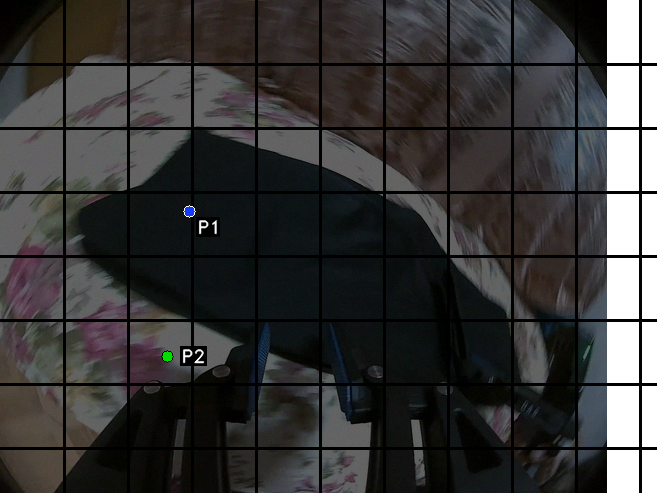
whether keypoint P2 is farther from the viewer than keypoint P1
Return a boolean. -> false
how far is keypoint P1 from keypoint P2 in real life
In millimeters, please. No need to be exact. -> 107 mm
